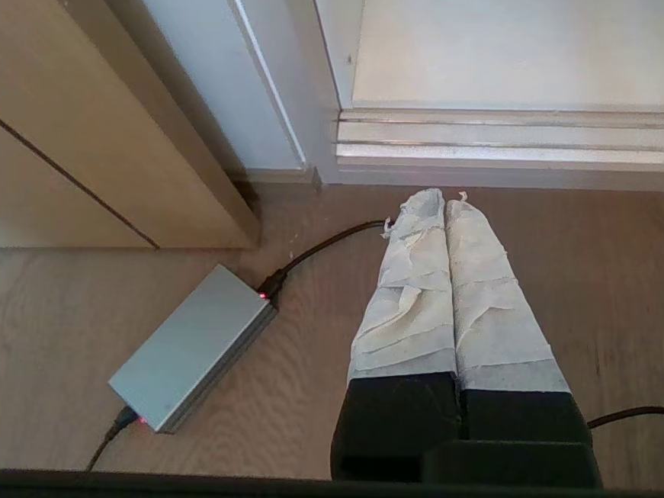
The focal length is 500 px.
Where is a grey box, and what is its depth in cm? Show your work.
Location: (163, 382)
Edge pixels: (136, 411), (248, 286)
Size in pixels = sqrt((248 - 136)^2 + (411 - 286)^2) = 168 px
True size: about 21.2 cm
Distance from the camera = focal length * true size / size in pixels = 500 * 21.2 / 168 = 63.1 cm
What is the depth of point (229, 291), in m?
0.698
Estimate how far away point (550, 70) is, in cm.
81.3
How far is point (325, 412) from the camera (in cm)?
67.1
